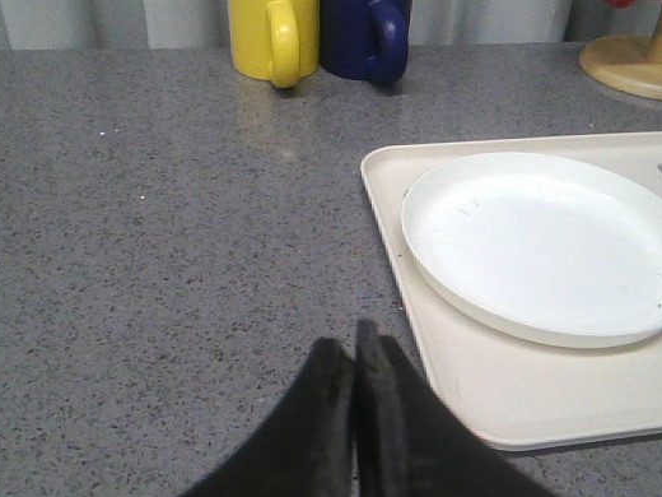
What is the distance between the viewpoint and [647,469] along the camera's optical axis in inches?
11.10

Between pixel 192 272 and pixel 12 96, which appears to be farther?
pixel 12 96

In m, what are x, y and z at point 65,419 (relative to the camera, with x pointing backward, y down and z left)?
(-0.300, 0.080, 0.124)

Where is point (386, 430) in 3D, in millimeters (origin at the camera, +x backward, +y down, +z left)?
(-88, 25, -8)

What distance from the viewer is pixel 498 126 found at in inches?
21.17

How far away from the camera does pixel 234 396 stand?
1.018 ft

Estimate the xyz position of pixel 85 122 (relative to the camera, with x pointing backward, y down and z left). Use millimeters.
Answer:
(-528, -104, 203)

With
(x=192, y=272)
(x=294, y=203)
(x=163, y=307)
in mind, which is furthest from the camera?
(x=294, y=203)

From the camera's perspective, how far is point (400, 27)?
21.42 inches

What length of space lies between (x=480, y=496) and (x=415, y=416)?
0.069 ft

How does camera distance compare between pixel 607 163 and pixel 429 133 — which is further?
pixel 429 133

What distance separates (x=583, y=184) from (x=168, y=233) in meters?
0.294

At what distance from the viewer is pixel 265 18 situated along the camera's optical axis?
1.842ft

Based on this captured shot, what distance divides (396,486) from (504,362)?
0.873 ft

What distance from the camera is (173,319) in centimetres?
35.1

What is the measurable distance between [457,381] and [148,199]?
0.250 metres

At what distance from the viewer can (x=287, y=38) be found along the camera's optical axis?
53.8 cm

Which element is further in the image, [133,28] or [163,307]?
[133,28]

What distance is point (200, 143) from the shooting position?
505 mm

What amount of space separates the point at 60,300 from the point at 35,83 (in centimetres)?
31.0

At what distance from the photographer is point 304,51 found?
595 millimetres

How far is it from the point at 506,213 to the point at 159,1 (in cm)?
42.2

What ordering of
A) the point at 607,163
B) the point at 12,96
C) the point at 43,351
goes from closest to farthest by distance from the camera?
the point at 43,351 → the point at 607,163 → the point at 12,96
